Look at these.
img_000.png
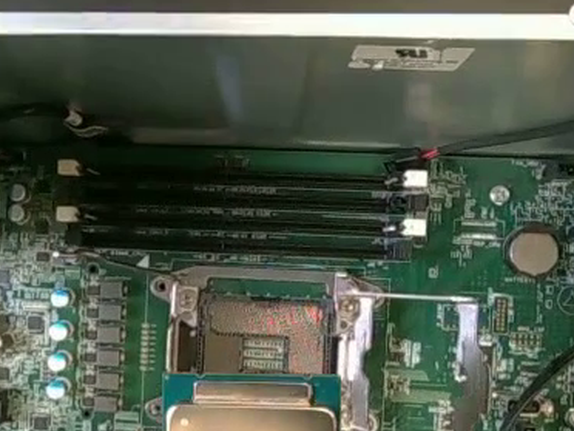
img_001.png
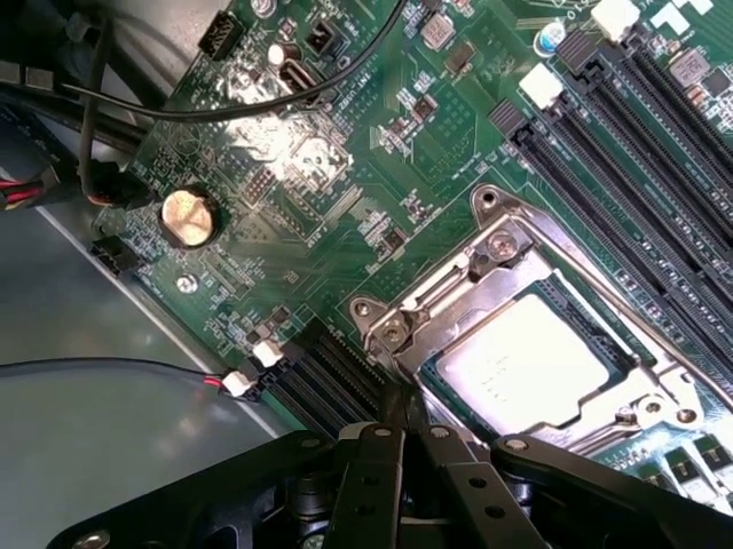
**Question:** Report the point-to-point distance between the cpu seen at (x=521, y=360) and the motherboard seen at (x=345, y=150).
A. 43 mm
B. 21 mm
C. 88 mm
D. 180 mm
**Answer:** C

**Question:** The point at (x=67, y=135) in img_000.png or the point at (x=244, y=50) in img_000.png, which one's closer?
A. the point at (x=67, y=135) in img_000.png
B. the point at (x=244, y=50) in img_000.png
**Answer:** B

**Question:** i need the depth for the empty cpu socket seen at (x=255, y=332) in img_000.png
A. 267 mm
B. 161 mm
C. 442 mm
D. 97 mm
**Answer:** A

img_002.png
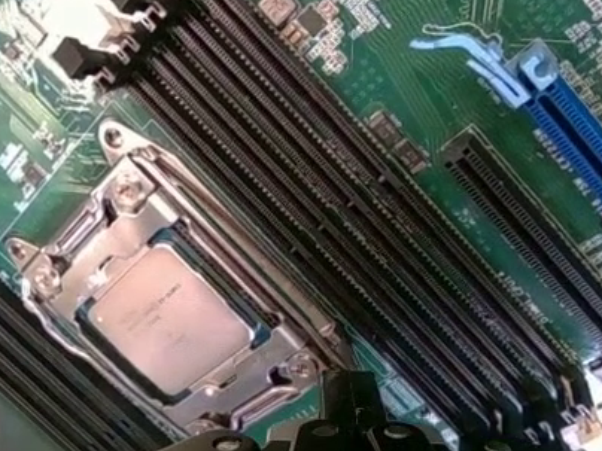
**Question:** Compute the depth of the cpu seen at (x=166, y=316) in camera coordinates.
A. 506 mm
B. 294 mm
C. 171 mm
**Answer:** C

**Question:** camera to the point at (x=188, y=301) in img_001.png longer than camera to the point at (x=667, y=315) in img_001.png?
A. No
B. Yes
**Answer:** B

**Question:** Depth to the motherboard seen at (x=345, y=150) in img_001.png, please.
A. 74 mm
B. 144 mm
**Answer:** B

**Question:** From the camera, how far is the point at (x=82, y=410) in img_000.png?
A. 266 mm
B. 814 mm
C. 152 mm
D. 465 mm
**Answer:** A

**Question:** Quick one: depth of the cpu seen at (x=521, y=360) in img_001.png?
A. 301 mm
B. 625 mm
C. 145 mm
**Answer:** C

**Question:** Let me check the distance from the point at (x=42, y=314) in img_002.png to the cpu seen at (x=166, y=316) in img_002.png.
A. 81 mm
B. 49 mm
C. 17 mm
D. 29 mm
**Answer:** B

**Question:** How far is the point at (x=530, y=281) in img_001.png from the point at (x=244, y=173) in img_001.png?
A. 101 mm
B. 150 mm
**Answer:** A

